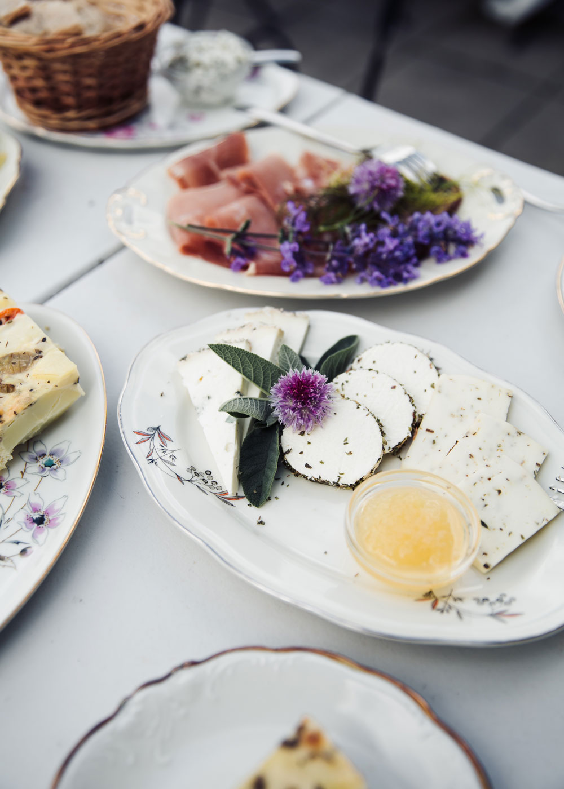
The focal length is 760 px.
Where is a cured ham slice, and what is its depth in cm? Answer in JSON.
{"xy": [210, 163], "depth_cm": 61.8}
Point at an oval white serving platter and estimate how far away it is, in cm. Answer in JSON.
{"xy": [163, 253], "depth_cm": 55.5}
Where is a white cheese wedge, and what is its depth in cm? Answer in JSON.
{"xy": [208, 402], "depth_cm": 45.2}
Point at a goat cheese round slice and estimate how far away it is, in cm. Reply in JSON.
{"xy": [335, 446], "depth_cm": 42.8}
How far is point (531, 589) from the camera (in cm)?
37.5
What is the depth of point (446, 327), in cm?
52.5
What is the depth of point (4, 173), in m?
0.612
